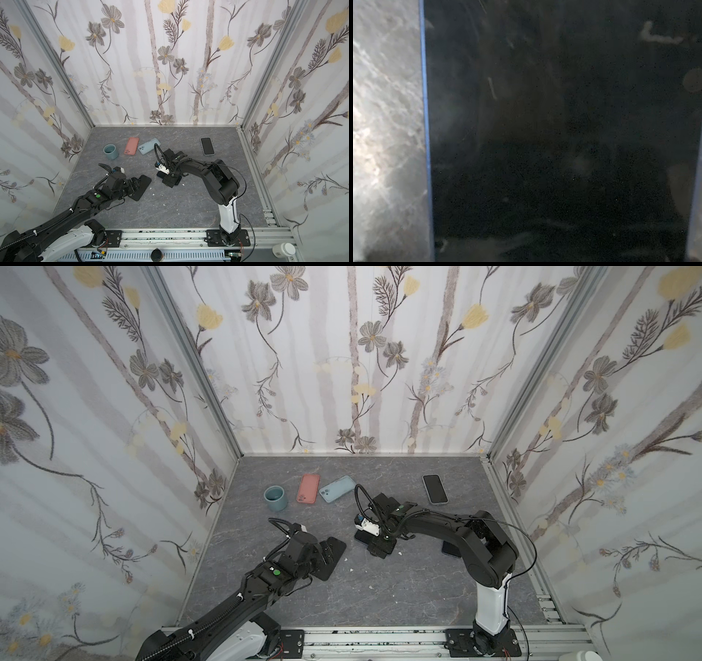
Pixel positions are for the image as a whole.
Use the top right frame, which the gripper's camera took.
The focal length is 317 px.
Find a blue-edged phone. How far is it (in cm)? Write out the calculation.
Position in the image: (565, 97)
Edges: (426, 163), (699, 163)
Apparent size = 699 - 426 = 273 px
Real size ≈ 7.3 cm
Distance from the camera = focal length × real size / apparent size = 317 × 7.3 / 273 = 8.5 cm
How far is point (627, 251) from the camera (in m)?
0.089
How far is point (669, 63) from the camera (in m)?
0.080
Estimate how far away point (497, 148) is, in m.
0.083
